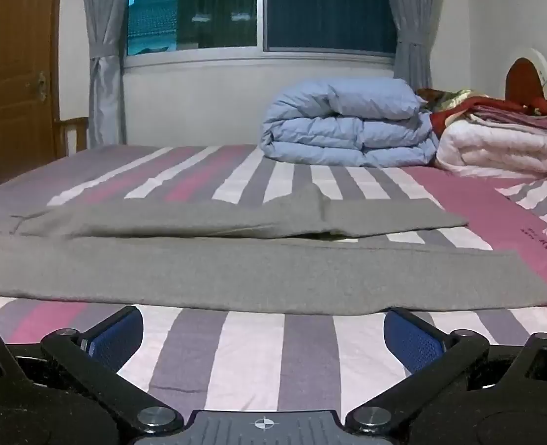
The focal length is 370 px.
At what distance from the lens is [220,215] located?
0.572 meters

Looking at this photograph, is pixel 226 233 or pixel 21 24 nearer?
pixel 226 233

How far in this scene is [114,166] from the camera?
112.1 centimetres

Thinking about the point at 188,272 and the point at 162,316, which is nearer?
the point at 162,316

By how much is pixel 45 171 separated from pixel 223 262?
3.070 feet

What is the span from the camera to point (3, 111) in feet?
5.923

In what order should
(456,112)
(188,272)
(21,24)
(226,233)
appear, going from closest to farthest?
(188,272) < (226,233) < (456,112) < (21,24)

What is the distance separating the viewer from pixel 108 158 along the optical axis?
125.3 centimetres

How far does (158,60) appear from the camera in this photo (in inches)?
72.25

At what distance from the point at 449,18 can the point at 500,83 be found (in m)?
0.536

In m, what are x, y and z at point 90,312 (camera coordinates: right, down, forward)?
(-0.186, 0.091, 0.333)

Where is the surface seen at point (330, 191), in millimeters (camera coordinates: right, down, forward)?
(120, -65, 771)

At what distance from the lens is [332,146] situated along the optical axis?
1072mm

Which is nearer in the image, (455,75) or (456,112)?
(456,112)

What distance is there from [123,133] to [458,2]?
2.094 metres

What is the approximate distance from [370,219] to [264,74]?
1.502 metres

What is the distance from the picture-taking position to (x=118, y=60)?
5.756 feet

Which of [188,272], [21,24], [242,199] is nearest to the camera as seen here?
[188,272]

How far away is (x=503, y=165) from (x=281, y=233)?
0.860 metres

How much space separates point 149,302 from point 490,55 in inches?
78.20

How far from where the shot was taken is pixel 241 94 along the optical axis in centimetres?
188.7

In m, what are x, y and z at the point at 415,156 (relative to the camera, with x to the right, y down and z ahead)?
(0.436, -0.201, 1.055)

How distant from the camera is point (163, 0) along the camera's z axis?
1.757 metres
